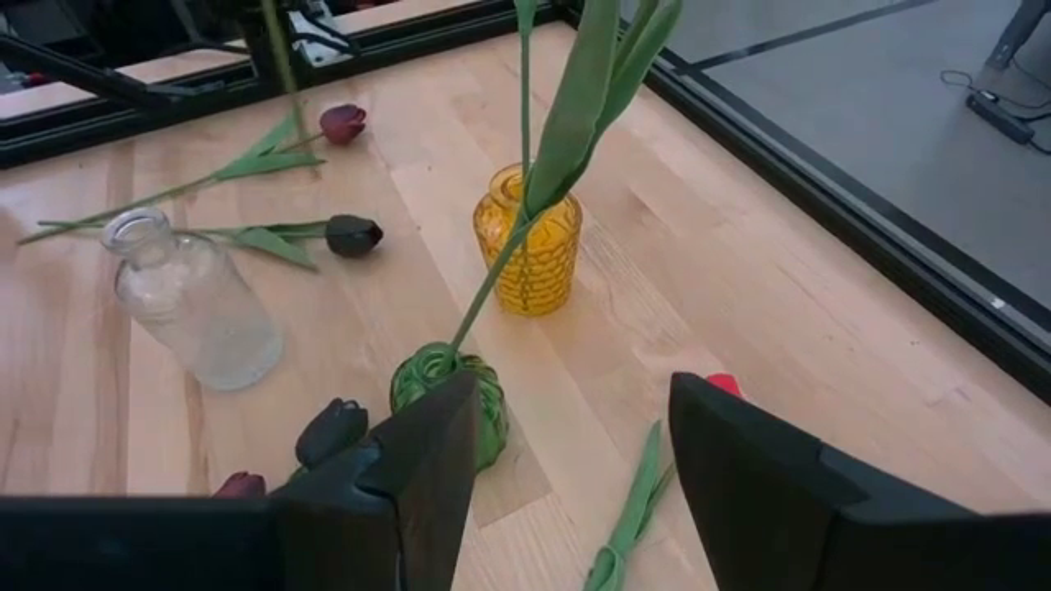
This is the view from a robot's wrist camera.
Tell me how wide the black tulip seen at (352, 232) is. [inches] 1.8 in
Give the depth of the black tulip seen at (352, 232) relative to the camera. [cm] 41.7 cm
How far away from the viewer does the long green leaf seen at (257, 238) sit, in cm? 45.2 cm
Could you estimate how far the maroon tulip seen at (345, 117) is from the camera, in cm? 52.8 cm
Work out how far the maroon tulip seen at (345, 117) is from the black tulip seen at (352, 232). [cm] 17.5 cm
